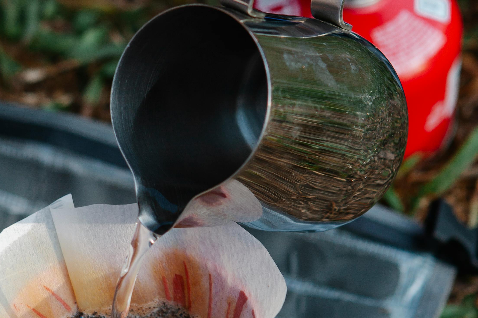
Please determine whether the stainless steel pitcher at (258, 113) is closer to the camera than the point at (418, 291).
Yes
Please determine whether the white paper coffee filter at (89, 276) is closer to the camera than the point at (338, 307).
Yes
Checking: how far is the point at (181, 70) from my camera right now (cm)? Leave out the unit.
57.3
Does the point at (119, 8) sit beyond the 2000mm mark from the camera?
No
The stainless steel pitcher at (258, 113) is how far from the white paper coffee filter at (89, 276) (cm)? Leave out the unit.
11.1
